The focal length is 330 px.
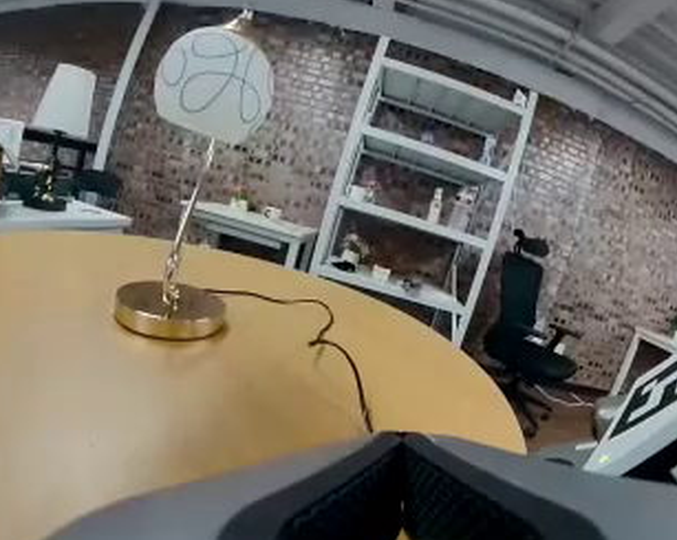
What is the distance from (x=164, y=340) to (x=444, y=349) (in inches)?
18.91

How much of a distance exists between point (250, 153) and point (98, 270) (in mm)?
2191

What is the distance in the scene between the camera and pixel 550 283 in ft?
7.714

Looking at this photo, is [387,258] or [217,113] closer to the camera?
[217,113]

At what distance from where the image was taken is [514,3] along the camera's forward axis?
6.400 ft

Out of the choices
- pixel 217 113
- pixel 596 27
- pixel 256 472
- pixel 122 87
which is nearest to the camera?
pixel 256 472

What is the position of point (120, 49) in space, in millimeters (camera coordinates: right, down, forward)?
(-2056, -1962, 2514)

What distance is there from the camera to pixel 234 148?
8.323 ft

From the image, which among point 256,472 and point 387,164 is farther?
point 387,164

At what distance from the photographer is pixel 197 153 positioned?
2.576 metres

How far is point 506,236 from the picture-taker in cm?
235.2

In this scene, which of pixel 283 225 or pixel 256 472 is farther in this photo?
pixel 283 225

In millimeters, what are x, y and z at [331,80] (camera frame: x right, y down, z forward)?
(-87, -1460, 2381)

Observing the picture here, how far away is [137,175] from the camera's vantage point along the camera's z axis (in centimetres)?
265.3

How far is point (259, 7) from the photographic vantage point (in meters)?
2.353

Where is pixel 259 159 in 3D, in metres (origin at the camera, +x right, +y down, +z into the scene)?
(-0.627, -0.848, 2.526)

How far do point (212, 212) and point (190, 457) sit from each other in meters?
1.967

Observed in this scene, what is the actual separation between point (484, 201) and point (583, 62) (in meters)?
1.290

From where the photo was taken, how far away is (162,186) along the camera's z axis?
2642mm

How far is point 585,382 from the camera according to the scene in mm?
2406

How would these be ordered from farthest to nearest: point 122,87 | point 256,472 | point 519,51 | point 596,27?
point 122,87 > point 519,51 > point 596,27 > point 256,472

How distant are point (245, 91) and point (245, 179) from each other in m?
2.379

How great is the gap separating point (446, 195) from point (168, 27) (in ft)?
9.258
